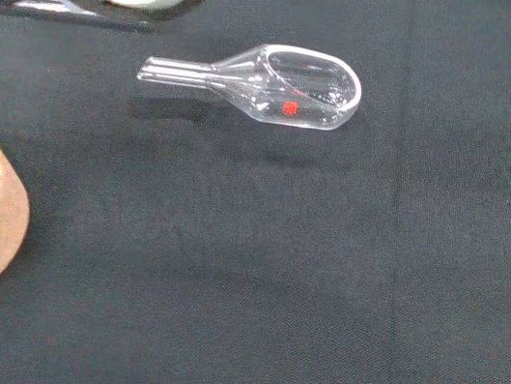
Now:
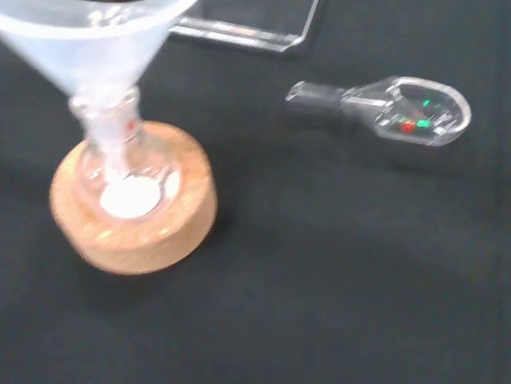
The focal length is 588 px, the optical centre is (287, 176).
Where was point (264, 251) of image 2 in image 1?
[87, 279]
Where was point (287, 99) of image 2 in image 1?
[139, 78]
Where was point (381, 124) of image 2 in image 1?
[257, 105]
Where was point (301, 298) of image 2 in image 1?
[131, 341]
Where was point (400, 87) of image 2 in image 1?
[273, 57]
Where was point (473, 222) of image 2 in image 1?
[366, 226]
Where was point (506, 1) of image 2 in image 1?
out of view
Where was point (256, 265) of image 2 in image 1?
[74, 299]
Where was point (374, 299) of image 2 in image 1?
[230, 336]
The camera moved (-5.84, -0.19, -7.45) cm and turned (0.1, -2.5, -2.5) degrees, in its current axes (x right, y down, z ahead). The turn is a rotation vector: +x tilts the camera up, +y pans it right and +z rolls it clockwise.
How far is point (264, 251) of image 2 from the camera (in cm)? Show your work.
Same point in image 1: (87, 279)
Lens distortion: small
Corrected for the turn = (87, 279) rotated by (-0.1, 2.5, 2.5) degrees = (111, 270)
Parallax in x = 111 − 264 = -153 px
Pixels from centre = 111 − 287 = -176 px
Depth = (focal length × move right − pixels from centre × move ahead) ÷ parallax = (588 × (-5.84) − (-176) × (-7.45)) ÷ (-153) = (-3433.92 − 1311.2) ÷ (-153) = -4745.12 ÷ (-153) = 31.0 cm
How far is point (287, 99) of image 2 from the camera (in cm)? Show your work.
Same point in image 1: (139, 78)
Lens distortion: small
Corrected for the turn = (139, 78) rotated by (-0.1, 2.5, 2.5) degrees = (170, 74)
Parallax in x = 170 − 287 = -117 px
Pixels from centre = 170 − 287 = -117 px
Depth = (focal length × move right − pixels from centre × move ahead) ÷ parallax = (588 × (-5.84) − (-117) × (-7.45)) ÷ (-117) = (-3433.92 − 871.65) ÷ (-117) = -4305.57 ÷ (-117) = 36.8 cm
